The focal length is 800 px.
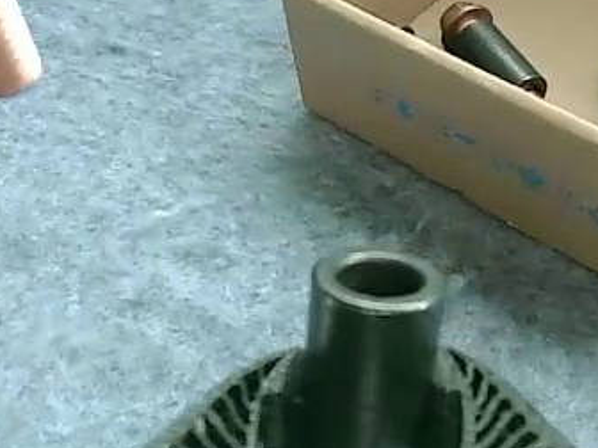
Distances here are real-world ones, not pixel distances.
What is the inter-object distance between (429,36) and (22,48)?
0.209 m

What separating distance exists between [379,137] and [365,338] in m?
0.161

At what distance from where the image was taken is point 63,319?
24.1 cm

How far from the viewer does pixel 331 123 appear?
278 mm

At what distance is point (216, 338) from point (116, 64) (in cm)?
12.9

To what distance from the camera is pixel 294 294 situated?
23.6 cm

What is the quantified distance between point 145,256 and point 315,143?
6.7 cm

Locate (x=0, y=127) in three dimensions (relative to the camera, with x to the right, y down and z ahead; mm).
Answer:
(-102, -34, 295)

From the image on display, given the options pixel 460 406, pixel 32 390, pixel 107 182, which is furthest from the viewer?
pixel 107 182

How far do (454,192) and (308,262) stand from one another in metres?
0.052

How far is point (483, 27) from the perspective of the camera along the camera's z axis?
273 millimetres

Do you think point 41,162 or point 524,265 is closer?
point 524,265

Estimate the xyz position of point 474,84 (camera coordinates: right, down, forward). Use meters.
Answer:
(0.047, -0.037, 0.210)

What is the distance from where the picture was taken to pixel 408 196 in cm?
25.4

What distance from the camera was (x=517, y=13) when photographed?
30.1cm

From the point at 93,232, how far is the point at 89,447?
71mm

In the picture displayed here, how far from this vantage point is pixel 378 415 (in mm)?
110

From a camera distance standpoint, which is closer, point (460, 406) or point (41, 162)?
point (460, 406)

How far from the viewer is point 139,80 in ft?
0.994

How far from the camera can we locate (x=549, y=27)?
294 millimetres

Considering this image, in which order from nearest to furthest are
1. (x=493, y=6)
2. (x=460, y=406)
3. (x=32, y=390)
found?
1. (x=460, y=406)
2. (x=32, y=390)
3. (x=493, y=6)

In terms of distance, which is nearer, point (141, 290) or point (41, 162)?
point (141, 290)

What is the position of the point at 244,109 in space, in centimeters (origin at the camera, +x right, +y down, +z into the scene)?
(-1.9, -4.1, 28.8)
